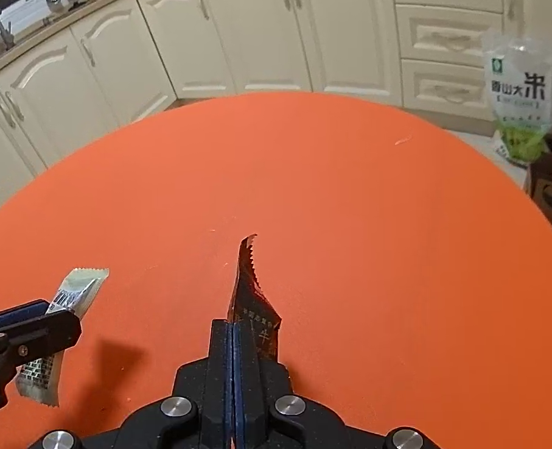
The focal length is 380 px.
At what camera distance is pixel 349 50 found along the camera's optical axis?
1365 mm

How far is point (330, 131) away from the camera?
304 mm

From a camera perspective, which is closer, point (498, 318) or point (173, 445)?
point (173, 445)

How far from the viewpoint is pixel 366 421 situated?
0.15 m

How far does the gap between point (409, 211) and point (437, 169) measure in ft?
0.16

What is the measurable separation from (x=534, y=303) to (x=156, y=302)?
0.22m

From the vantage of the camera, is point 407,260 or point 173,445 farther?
point 407,260

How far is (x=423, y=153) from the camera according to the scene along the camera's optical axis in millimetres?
262

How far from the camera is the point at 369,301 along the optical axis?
0.19 m

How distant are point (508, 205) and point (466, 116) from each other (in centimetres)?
135.1

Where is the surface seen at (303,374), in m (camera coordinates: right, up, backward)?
(0.015, -0.071, -0.169)

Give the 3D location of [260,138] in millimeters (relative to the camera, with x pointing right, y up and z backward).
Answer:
(-13, 74, -321)

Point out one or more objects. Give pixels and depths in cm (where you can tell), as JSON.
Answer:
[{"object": "table", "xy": [413, 271], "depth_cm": 19.7}, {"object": "rice bag", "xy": [520, 94], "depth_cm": 105.9}, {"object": "dark brown snack wrapper", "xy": [255, 302]}, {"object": "sachet", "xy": [78, 286]}]

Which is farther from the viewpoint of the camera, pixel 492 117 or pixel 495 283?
pixel 492 117

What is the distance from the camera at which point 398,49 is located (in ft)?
4.18

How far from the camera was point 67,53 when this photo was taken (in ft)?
4.14

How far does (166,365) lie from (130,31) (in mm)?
1774

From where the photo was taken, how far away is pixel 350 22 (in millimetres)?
1274
